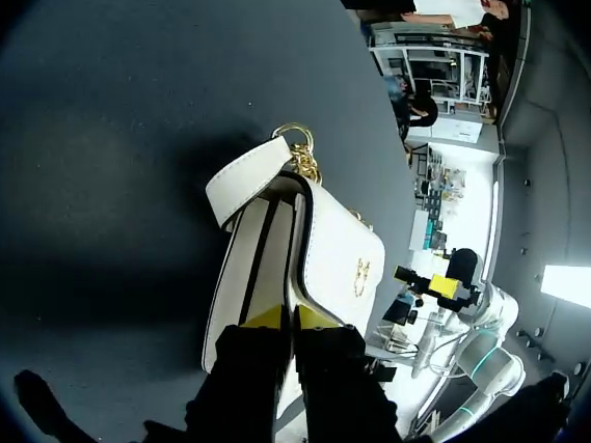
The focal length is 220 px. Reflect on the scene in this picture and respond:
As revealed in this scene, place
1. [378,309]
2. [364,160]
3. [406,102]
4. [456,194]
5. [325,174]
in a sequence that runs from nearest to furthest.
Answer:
[325,174]
[364,160]
[378,309]
[406,102]
[456,194]

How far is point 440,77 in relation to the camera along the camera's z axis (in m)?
2.435

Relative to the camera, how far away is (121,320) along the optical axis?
0.074m

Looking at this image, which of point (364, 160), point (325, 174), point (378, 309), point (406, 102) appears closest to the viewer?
point (325, 174)

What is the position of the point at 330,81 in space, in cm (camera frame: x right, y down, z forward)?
(3.9, -15.2, 20.1)

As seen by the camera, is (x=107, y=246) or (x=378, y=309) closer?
(x=107, y=246)

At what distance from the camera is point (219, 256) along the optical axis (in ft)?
0.408

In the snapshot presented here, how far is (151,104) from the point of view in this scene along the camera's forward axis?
75mm

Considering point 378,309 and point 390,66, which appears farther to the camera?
point 390,66

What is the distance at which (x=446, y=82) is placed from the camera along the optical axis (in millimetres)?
2523

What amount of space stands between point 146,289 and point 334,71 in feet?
0.870

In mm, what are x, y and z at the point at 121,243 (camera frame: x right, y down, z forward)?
(-78, 9, 75)

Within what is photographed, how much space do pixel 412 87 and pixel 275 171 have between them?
4.162 meters

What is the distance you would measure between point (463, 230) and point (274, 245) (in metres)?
5.939

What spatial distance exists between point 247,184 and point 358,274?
0.346 feet

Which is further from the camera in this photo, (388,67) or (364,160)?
(388,67)

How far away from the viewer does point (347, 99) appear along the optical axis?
0.239 m

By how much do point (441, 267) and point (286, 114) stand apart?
563.9 centimetres

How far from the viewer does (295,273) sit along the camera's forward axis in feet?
0.330

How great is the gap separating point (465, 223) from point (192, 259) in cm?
601.1

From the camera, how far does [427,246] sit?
206.4 centimetres

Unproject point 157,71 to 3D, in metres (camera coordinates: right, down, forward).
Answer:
(-0.065, -0.073, 0.071)

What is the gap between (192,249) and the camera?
0.109 meters
